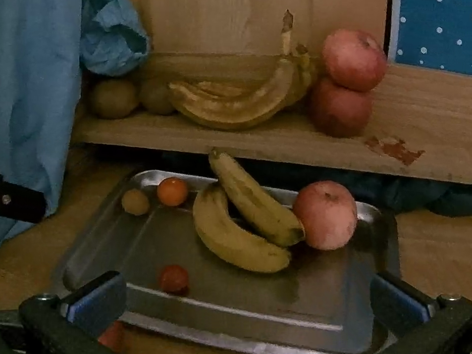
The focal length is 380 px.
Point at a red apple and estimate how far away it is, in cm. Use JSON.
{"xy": [326, 215], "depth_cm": 32.3}
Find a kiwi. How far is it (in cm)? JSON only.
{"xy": [136, 201], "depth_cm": 37.8}
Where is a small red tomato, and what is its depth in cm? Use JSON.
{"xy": [173, 279], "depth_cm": 30.1}
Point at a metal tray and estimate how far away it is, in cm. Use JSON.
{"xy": [244, 316], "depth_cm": 28.9}
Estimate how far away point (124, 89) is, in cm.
43.0
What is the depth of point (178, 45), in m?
0.457
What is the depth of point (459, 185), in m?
0.367
